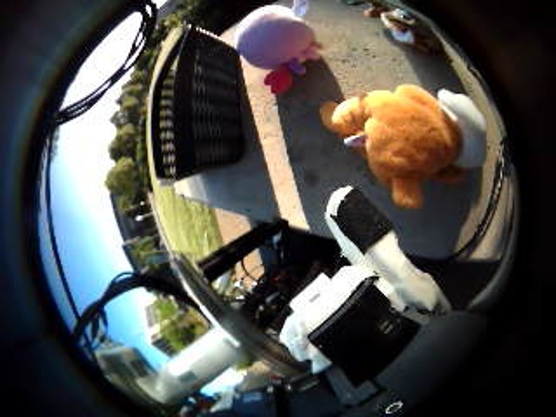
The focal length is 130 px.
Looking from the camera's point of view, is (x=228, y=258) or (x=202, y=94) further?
(x=228, y=258)

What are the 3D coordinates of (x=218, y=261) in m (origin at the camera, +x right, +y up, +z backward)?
(-0.148, -0.141, -0.299)

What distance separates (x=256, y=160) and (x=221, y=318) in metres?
0.329

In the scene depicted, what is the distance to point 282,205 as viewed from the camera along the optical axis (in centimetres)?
25.7

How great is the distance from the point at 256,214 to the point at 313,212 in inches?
5.71

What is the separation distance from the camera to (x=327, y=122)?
0.123m

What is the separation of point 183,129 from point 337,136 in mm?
216

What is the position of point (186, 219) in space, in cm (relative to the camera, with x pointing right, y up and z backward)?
(-200.0, -31.4, -256.0)

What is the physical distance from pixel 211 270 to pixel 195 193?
0.357 metres

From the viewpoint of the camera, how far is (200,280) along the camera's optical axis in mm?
285

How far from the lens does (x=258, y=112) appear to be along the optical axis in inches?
8.29

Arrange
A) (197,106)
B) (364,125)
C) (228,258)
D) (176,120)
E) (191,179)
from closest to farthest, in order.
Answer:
(364,125) → (176,120) → (197,106) → (228,258) → (191,179)

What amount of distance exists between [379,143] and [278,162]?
169mm

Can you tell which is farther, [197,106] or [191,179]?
[191,179]

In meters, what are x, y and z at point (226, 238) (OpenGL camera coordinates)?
(-0.651, -0.432, -1.616)

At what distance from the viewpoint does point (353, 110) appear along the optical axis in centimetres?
8.5

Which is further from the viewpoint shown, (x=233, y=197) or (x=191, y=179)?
(x=191, y=179)

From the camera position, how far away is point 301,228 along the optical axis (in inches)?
9.82

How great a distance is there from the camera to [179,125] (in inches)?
5.41

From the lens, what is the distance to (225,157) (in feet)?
0.727

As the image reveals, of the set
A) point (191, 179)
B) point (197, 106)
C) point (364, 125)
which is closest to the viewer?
point (364, 125)

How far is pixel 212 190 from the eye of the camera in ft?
1.306

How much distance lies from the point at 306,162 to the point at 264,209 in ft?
0.455
